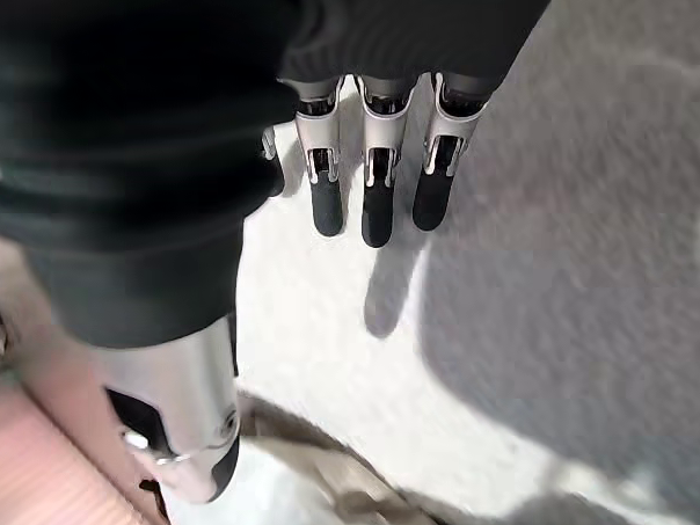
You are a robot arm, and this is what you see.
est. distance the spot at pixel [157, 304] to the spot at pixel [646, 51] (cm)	15.3
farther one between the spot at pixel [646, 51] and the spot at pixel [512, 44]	spot at pixel [646, 51]
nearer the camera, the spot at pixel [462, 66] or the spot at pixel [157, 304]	spot at pixel [157, 304]
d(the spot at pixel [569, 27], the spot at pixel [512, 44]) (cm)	7.2
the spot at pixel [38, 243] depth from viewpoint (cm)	4.5
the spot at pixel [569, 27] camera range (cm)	12.7
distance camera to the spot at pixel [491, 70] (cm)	8.3
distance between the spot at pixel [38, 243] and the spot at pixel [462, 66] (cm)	8.3
